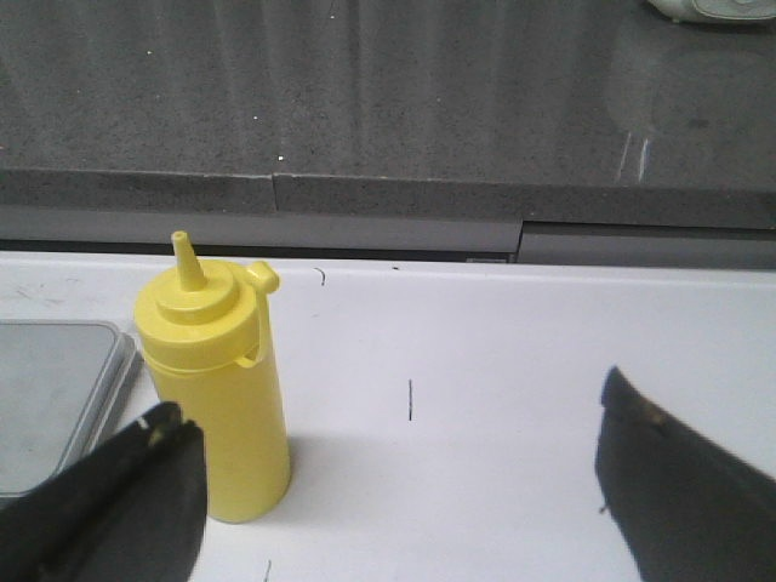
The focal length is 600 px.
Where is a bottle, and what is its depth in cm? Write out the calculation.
Position in the image: (226, 377)
Edge pixels: (153, 380), (275, 373)
Span in the image = √((275 - 153)² + (380 - 373)²) = 122 px
Actual span ≈ 5.8 cm
Depth = focal length · actual span / span in the image = 600 · 5.8 / 122 = 28.5 cm
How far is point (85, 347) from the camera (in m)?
0.430
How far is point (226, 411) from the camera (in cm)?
29.8
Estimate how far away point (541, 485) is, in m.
0.395
